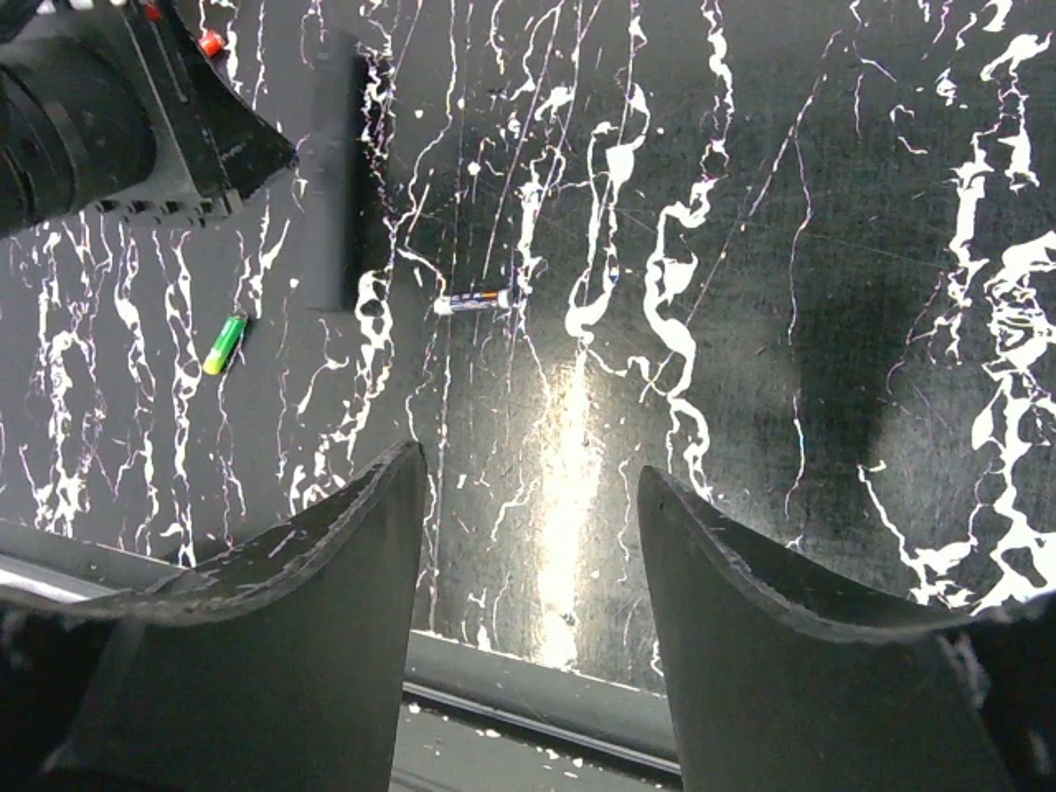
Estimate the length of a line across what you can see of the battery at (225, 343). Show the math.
Physical size ≈ 4.4 cm
Endpoints: (211, 373), (240, 314)
Size in the image = √((240 − 211)² + (373 − 314)²) = 66 px
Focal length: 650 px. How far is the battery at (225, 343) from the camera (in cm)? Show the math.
Depth = focal length × physical size ÷ size in the image = 650 × 4.4 ÷ 66 = 43.3 cm
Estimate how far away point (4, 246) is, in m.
0.518
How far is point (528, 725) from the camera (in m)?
0.342
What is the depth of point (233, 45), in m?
0.407
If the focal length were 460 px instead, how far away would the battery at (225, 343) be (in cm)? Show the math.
Depth = focal length × physical size ÷ size in the image = 460 × 4.4 ÷ 66 = 30.7 cm
